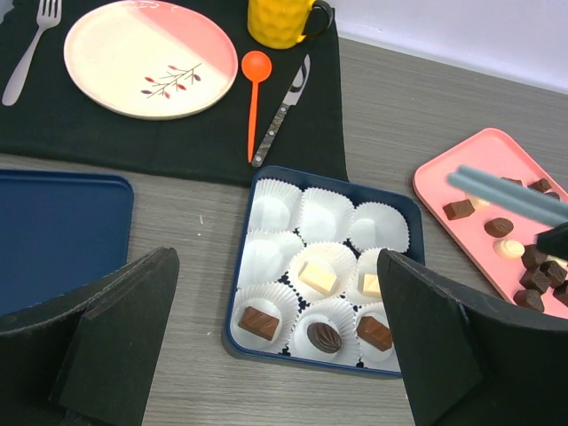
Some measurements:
- width of the cream-white chocolate cube @ (x=322, y=280) less than 1.2 centimetres? Write 1 for yes and 0 for no.
= 0
- Compared to the cream-white chocolate cube @ (x=322, y=280), is the blue box @ (x=359, y=194) down or up on screen?
= up
- With the camera as the reference point, is the cream-white chocolate cube @ (x=322, y=280) farther or closer than the pink tray @ (x=490, y=151)?
= closer
- Seen in the photo, is the pink tray @ (x=490, y=151) positioned left or right of the cream-white chocolate cube @ (x=322, y=280)?
= right
- Find the blue box @ (x=359, y=194) in the image. Is the pink tray @ (x=490, y=151) to the right or left of it?
= right
- quick one: in the image, would the pink tray @ (x=490, y=151) go down or up to get to the cream-white chocolate cube @ (x=322, y=280)?
= down
